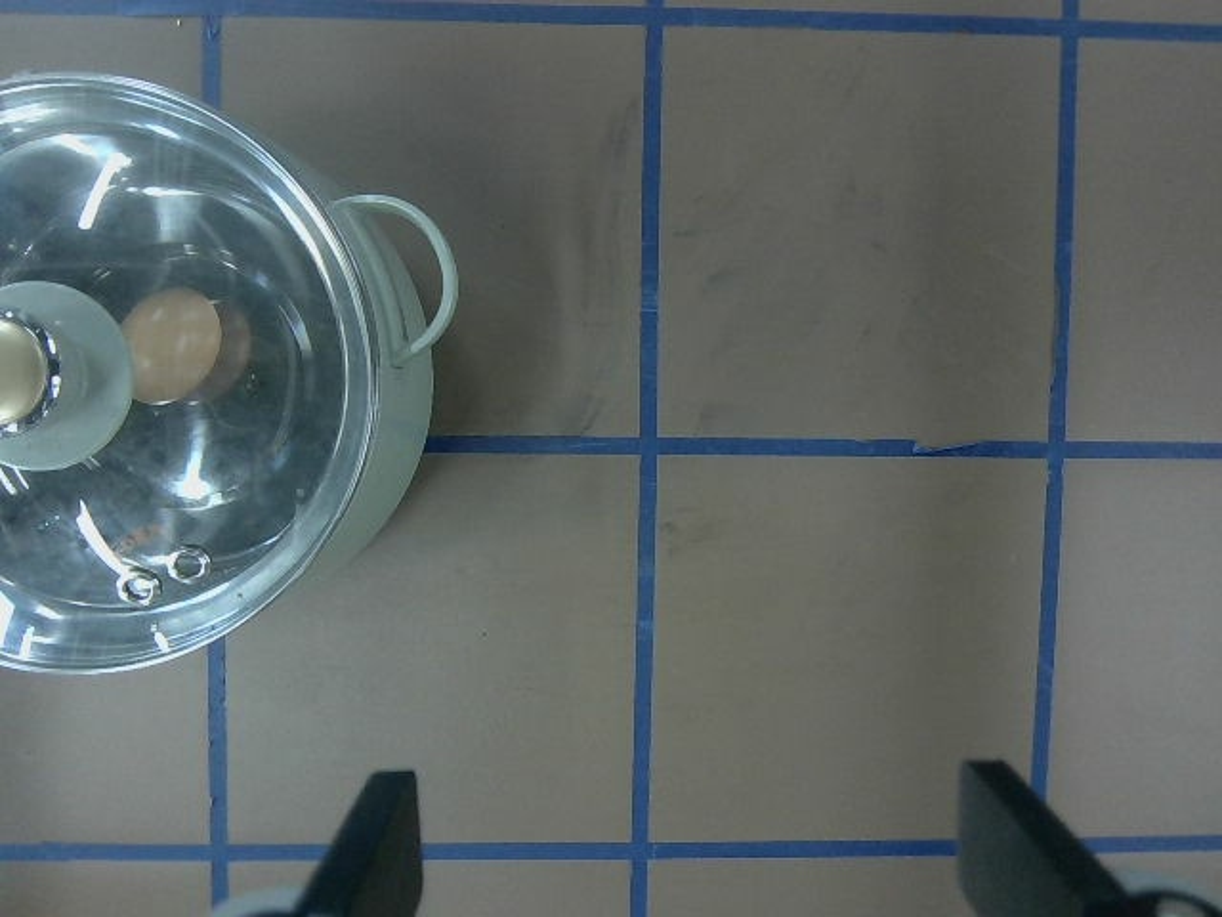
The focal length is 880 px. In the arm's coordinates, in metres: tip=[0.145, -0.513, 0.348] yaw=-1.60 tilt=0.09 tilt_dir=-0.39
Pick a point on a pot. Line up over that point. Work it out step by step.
Pot: pixel (218, 339)
Spot straight below the gripper: (620, 552)
Offset right in the picture ≈ -0.194 m
Offset up in the picture ≈ 0.114 m
Picture right, in the arm's axes = (cos(yaw), sin(yaw)) = (cos(-1.60), sin(-1.60)) = (-0.029, -1.000)
Picture up, in the arm's axes = (-sin(yaw), cos(yaw)) = (1.000, -0.029)
Move = offset right · picture right + offset up · picture up = -0.194 · (-0.029, -1.000) + 0.114 · (1.000, -0.029) = (0.120, 0.191) m
Target = tip + move = (0.145, -0.513) + (0.120, 0.191) = (0.265, -0.322) m
Distance to move = √(0.120² + 0.191²) = 0.226 m
Already lined up (within 0.02 m)? 0.226 ≥ 0.02, so no
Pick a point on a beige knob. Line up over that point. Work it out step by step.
Beige knob: pixel (23, 362)
Spot straight below the gripper: (620, 552)
Offset right in the picture ≈ -0.209 m
Offset up in the picture ≈ 0.092 m
Picture right, in the arm's axes = (cos(yaw), sin(yaw)) = (cos(-1.60), sin(-1.60)) = (-0.029, -1.000)
Picture up, in the arm's axes = (-sin(yaw), cos(yaw)) = (1.000, -0.029)
Move = offset right · picture right + offset up · picture up = -0.209 · (-0.029, -1.000) + 0.092 · (1.000, -0.029) = (0.098, 0.206) m
Target = tip + move = (0.145, -0.513) + (0.098, 0.206) = (0.243, -0.307) m
Distance to move = √(0.098² + 0.206²) = 0.228 m
Already lined up (within 0.02 m)? 0.228 ≥ 0.02, so no
